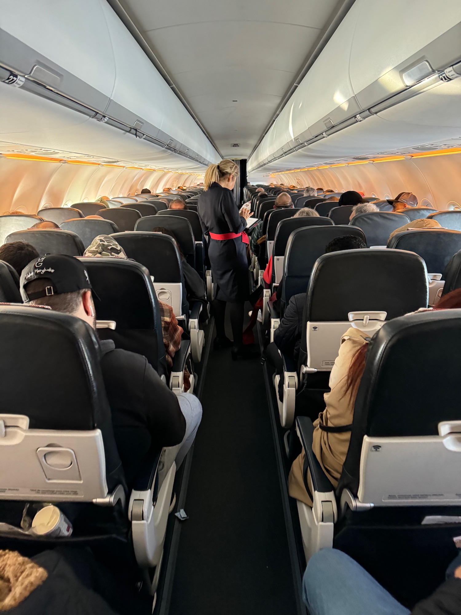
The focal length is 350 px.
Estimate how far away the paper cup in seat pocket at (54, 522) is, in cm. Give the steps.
Edge pixels: (30, 529), (72, 529)
Real size ≈ 13.6 cm
Size in the image = 72 - 30 = 42 px
Distance from the camera = focal length * real size / size in the image = 350 * 13.6 / 42 = 113.3 cm
